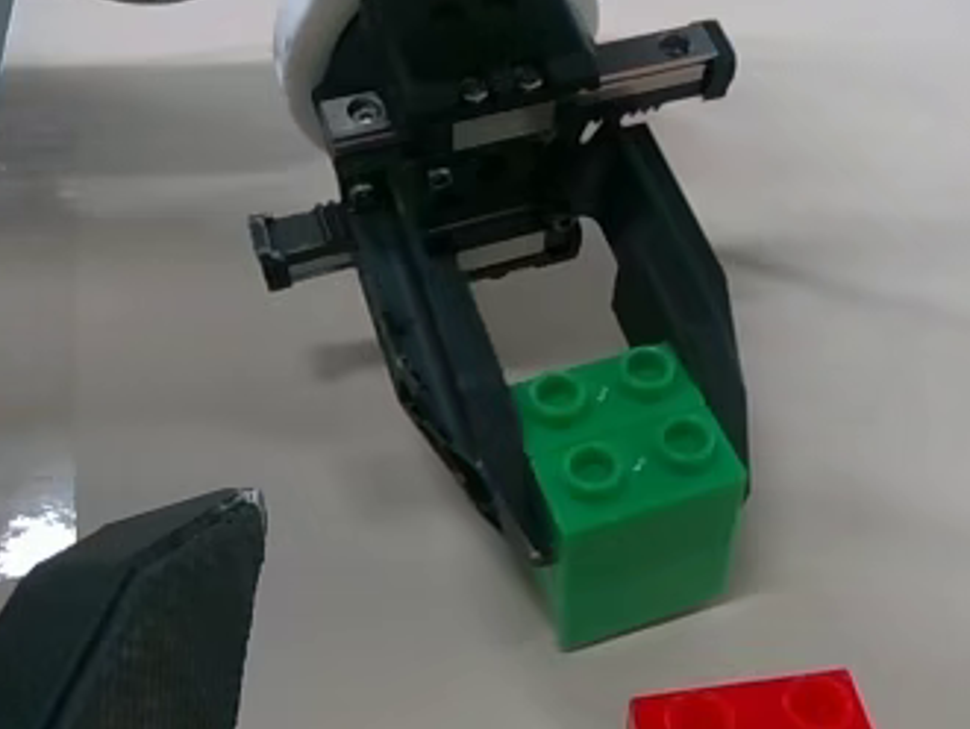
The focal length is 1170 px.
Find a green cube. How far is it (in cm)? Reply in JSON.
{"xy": [639, 471], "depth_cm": 18.0}
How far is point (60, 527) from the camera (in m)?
0.214
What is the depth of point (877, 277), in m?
0.274
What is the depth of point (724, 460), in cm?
18.2
